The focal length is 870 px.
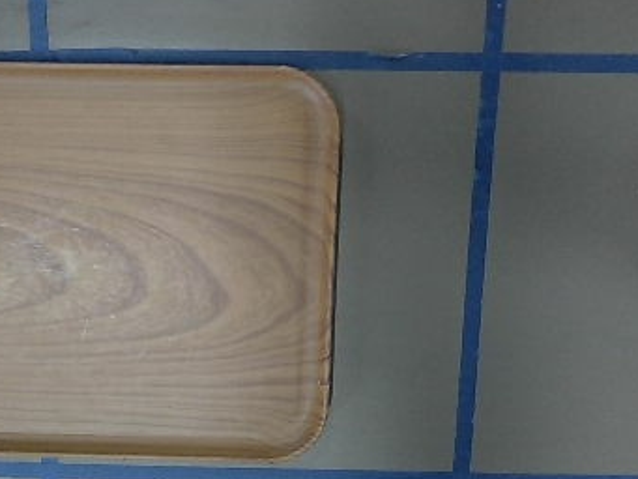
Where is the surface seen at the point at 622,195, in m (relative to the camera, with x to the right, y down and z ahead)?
(0.166, -0.024, 0.499)

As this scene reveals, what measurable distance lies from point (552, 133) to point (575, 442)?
0.595 ft

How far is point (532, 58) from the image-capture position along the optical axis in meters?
0.479

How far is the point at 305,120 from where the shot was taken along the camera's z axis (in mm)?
474

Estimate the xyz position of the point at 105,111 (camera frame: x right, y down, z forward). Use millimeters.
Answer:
(-116, -70, 464)

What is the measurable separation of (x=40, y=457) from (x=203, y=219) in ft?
0.571

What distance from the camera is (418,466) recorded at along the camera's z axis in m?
0.520

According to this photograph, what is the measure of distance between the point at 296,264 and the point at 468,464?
0.159m

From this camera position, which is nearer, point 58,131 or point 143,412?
point 58,131

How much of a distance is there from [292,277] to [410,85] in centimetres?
12.4

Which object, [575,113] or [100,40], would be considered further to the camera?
[575,113]

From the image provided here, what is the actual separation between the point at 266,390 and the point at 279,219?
101 mm

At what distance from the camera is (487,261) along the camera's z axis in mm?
499

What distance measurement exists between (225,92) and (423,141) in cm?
11.2

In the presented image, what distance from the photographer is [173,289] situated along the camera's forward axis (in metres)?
0.486

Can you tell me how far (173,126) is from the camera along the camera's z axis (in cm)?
46.9

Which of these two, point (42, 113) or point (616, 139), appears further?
point (616, 139)

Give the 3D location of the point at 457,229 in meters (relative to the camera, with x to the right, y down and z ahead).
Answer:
(0.076, -0.006, 0.494)

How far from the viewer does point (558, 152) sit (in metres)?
0.491

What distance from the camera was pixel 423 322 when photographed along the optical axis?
503mm

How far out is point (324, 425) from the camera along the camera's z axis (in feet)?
1.670
